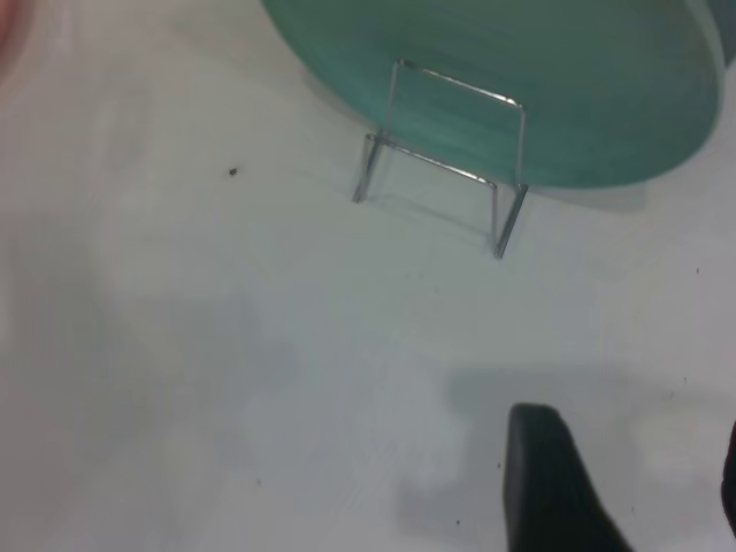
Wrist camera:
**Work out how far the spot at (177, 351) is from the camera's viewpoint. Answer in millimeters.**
~389 mm.

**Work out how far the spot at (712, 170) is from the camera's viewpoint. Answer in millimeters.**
~380 mm.

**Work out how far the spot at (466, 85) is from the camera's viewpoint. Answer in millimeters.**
~347 mm.

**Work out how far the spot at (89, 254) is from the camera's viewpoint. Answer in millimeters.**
~404 mm.

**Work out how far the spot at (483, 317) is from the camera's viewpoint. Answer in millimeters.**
~377 mm.

